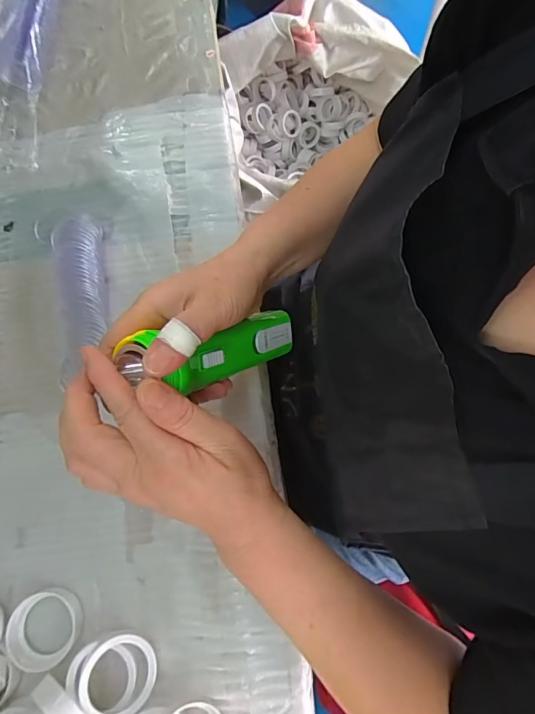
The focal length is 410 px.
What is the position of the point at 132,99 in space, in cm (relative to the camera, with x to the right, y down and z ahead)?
(-14.4, -27.9, 43.2)

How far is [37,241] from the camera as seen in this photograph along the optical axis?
16.01 inches

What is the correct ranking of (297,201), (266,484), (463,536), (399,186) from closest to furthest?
(463,536)
(399,186)
(266,484)
(297,201)

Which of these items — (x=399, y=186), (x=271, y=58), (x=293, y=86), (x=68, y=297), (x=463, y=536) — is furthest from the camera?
(x=293, y=86)

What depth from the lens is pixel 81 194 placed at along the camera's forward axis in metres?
0.416

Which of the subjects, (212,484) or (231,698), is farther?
(231,698)

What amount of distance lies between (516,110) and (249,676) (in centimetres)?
40.3

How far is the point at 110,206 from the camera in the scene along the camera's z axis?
414 mm

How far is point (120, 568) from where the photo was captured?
0.357m

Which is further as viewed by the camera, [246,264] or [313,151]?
[313,151]

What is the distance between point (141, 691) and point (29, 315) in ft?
1.047

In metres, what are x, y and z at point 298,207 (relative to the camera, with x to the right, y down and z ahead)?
(0.027, -0.124, 0.327)

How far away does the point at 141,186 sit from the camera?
0.417 m

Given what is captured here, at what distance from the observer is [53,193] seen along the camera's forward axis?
414 mm

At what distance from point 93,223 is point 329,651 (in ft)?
1.303

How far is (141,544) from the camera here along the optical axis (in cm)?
36.0

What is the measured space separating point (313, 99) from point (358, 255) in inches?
31.26

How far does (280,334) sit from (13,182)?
0.309 m

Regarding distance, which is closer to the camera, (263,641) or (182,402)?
(182,402)

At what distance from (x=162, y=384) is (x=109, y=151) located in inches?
12.17

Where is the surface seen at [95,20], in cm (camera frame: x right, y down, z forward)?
(-18.6, -36.7, 43.3)

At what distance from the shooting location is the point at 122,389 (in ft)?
0.793

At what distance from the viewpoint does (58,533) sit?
0.360m
